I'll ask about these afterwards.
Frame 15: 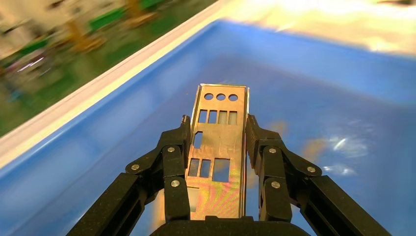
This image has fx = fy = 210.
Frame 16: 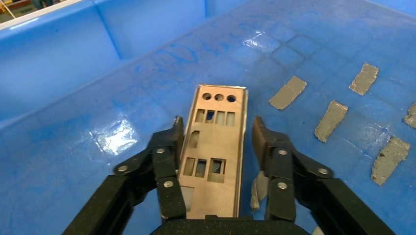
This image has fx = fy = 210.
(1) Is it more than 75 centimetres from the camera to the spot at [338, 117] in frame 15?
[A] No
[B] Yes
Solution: [A]
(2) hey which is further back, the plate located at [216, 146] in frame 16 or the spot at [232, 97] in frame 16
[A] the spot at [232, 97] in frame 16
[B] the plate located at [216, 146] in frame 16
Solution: [A]
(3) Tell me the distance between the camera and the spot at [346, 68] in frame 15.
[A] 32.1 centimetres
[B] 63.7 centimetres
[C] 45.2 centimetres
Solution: [A]
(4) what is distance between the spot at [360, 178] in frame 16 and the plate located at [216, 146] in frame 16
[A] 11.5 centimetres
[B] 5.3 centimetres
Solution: [A]
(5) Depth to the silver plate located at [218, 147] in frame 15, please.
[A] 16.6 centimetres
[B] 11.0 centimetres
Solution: [A]
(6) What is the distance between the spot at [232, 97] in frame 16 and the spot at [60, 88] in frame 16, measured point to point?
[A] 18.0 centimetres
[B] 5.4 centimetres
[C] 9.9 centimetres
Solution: [A]
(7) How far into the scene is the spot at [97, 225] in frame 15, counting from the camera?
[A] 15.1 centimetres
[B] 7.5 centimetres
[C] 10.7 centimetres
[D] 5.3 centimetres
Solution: [B]
